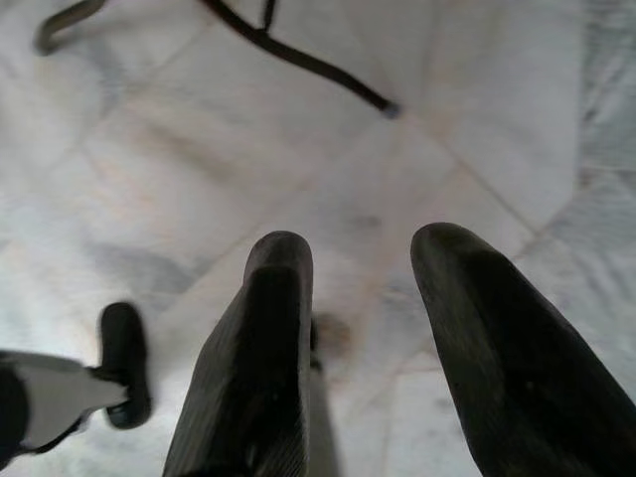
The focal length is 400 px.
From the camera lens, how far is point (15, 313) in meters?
0.66

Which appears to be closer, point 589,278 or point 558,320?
point 558,320

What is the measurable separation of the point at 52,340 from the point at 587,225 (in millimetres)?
891

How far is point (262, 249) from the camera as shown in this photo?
0.309 feet

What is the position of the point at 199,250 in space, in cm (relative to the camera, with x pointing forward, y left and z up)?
(65.3, 19.3, -2.3)

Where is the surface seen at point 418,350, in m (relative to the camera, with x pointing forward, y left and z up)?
(0.631, -0.158, -0.178)

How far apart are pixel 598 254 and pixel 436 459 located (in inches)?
16.28

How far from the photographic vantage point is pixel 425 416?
62.5 centimetres

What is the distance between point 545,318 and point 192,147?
2.202 ft

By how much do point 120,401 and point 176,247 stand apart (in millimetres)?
237

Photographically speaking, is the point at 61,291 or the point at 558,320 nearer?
the point at 558,320

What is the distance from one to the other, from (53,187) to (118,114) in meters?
0.17

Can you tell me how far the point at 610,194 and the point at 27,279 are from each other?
96.8 cm

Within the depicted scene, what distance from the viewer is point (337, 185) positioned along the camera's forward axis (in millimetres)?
652

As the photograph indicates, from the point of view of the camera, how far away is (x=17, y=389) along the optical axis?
0.35 m

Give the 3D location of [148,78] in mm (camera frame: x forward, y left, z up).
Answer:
(683, 290, 272)

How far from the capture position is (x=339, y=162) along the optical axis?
65.5 centimetres

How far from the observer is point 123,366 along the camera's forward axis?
0.59 meters

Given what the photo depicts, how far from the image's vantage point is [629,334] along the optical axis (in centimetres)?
63.3

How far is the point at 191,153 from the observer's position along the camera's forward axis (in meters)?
0.67
